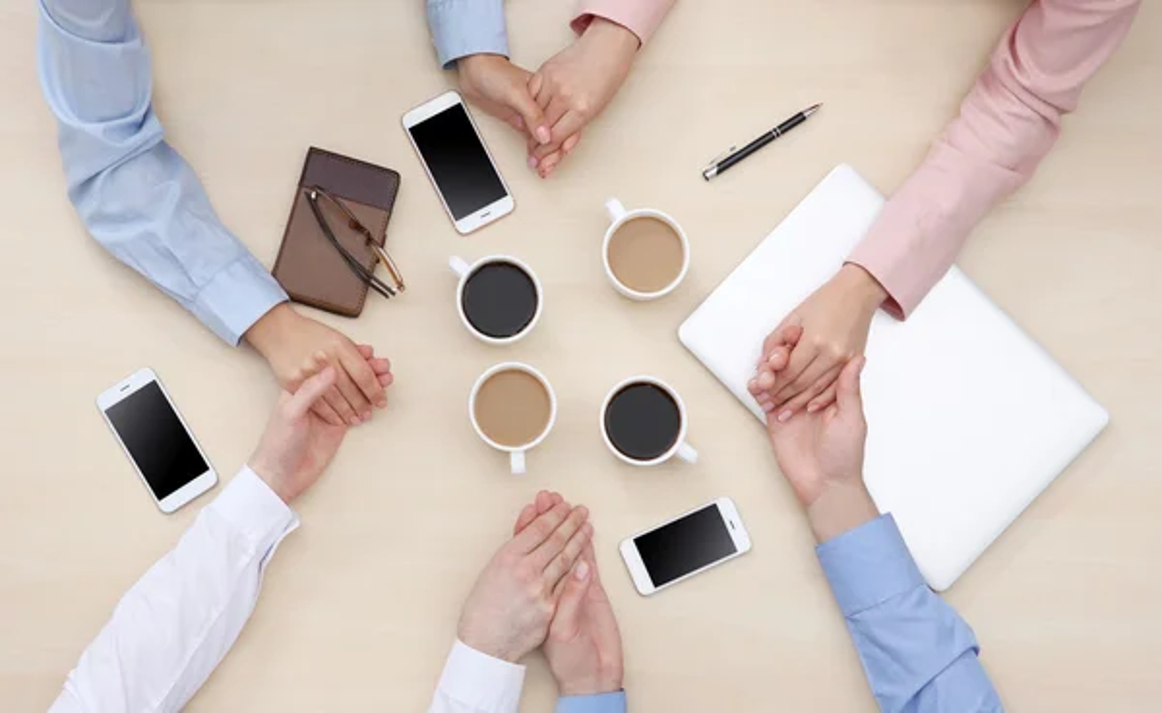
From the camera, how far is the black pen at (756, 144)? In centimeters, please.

149.6 cm

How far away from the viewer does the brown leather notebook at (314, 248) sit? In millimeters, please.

1475 mm

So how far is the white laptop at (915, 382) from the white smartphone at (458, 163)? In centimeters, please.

50.7 cm

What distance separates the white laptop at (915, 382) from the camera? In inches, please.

57.4 in

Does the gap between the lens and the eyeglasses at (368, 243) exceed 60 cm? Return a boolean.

true

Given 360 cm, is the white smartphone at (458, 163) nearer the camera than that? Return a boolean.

true

